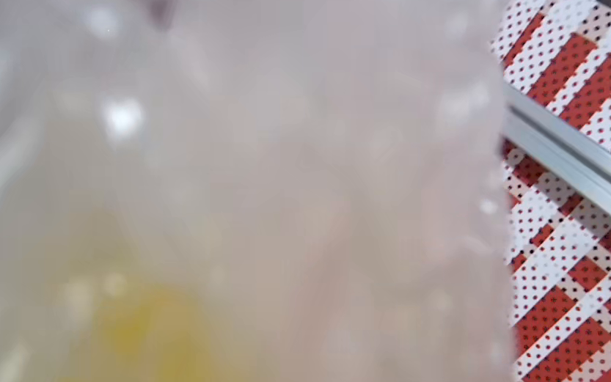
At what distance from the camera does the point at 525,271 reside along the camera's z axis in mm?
423

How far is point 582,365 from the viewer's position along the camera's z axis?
0.391m

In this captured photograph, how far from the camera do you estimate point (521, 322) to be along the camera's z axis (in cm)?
42.1

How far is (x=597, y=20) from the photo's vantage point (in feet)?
1.355

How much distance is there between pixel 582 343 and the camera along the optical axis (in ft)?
1.287

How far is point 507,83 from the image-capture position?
426mm
